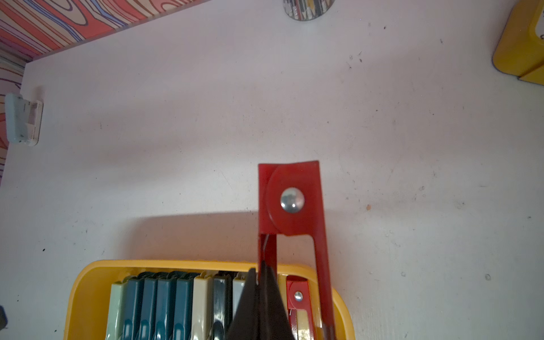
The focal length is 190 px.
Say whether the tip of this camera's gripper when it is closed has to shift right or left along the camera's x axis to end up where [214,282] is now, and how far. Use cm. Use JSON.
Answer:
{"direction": "left", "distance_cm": 7.0}

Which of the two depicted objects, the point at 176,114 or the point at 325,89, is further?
the point at 176,114

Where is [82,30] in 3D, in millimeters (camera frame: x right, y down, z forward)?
(-434, -310, 454)

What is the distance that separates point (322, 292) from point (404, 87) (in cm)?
29.0

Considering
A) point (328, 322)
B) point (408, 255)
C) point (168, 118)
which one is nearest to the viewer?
point (328, 322)

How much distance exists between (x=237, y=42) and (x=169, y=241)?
347 mm

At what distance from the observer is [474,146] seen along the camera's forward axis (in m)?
0.235

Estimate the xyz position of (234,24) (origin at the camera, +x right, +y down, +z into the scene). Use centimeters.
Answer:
(-5.7, -25.5, 36.0)

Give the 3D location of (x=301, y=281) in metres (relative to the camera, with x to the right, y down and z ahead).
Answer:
(0.045, 0.129, 0.237)

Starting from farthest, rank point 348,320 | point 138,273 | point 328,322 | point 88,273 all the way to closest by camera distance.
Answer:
point 138,273, point 88,273, point 348,320, point 328,322

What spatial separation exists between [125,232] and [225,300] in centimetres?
22.4

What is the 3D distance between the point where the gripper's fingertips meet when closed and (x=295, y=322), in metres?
0.189

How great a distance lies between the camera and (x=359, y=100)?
279 millimetres

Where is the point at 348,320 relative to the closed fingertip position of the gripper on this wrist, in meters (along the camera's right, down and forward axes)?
(0.071, 0.076, 0.078)

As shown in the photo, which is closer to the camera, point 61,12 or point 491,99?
point 491,99

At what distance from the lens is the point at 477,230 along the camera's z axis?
0.220 metres

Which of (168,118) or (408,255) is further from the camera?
(168,118)

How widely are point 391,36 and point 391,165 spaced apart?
0.185 metres

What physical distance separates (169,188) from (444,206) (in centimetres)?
39.6

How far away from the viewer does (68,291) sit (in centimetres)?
34.5

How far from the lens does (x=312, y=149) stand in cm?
28.2

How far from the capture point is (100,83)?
42.3 centimetres

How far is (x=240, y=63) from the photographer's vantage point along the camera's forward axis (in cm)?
34.1

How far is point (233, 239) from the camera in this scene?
28.8 centimetres

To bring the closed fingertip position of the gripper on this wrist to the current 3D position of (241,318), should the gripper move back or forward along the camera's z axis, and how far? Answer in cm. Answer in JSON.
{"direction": "back", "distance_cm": 2.9}

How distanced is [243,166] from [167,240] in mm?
170

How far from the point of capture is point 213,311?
24.3 cm
